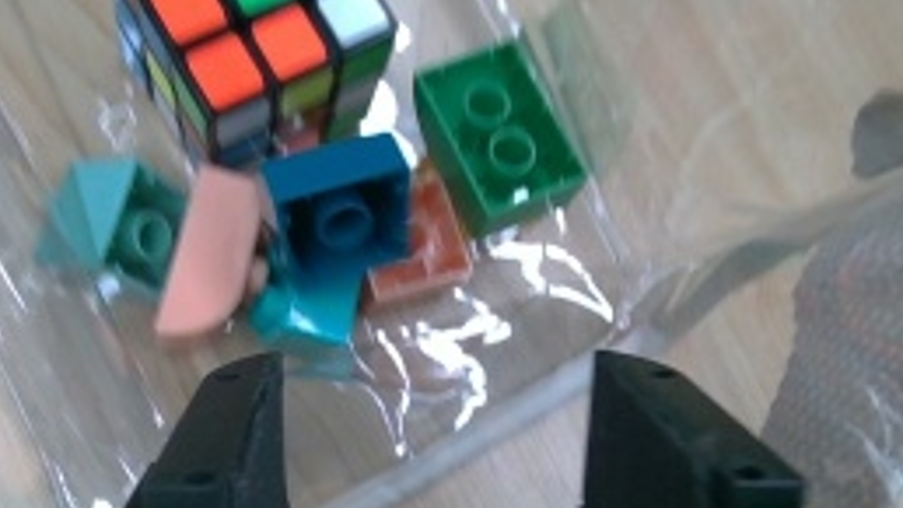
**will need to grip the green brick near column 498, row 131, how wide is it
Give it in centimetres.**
It measures about 3.5 cm.

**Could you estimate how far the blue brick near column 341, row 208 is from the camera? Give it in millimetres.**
The camera is 198 mm from the blue brick near column 341, row 208.

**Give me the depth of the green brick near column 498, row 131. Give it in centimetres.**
It's roughly 21.2 cm from the lens.

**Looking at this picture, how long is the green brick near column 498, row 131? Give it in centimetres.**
Maybe 5.0 cm.

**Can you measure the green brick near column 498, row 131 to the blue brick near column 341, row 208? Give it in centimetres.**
Estimated: 5.2 cm.

